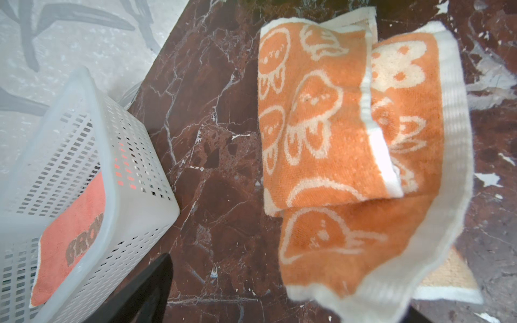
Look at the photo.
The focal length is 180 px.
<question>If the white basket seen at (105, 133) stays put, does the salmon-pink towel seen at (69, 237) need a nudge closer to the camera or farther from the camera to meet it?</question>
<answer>Closer.</answer>
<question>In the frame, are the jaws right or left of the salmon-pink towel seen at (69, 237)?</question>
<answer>Right.</answer>
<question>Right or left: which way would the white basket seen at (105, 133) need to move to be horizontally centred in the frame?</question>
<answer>Right.</answer>
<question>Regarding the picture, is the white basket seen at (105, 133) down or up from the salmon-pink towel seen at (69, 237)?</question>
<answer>Up.</answer>
